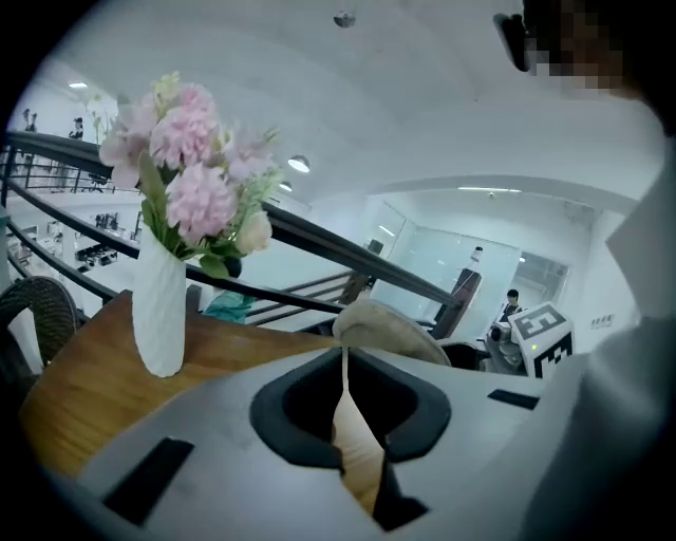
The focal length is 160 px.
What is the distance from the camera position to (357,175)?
9.941 feet

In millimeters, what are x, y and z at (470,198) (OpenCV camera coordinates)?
(2476, -1392, 2452)

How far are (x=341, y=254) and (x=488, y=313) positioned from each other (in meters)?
3.14

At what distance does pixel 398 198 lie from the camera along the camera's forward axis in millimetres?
3216

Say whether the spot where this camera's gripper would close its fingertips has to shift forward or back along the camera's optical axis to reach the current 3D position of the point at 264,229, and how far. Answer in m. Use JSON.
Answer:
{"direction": "forward", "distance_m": 0.035}

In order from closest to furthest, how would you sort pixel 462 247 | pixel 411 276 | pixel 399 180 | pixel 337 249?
pixel 337 249
pixel 411 276
pixel 399 180
pixel 462 247

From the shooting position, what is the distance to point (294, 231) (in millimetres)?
391

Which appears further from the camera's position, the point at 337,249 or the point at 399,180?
the point at 399,180

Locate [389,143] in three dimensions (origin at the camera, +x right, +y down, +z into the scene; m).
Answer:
(0.858, -2.315, 2.410)

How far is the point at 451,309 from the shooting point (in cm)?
107.6

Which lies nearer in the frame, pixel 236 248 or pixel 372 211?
pixel 236 248

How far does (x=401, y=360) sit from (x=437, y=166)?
85.81 inches

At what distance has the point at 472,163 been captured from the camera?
115.0cm

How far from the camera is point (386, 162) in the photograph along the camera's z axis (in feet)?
7.76

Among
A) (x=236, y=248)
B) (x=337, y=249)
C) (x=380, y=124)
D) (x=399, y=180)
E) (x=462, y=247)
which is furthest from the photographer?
(x=462, y=247)

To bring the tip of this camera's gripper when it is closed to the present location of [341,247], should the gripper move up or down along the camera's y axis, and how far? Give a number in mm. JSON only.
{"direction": "up", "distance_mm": 119}

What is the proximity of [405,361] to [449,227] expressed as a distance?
3.91m

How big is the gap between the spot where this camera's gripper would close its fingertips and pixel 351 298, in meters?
2.26

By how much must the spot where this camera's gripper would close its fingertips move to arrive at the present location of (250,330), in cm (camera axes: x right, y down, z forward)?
(-22.4, 8.9, 22.8)

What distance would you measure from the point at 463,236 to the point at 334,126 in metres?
3.59

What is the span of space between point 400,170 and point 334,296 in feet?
6.74

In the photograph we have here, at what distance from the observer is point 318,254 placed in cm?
45.3

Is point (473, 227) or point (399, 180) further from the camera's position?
point (473, 227)

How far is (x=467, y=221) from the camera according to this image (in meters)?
2.75

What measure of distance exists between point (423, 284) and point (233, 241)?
2.456 feet

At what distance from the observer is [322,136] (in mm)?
3125

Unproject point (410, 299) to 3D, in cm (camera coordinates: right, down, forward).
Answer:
(153.1, 66.0, 340.7)
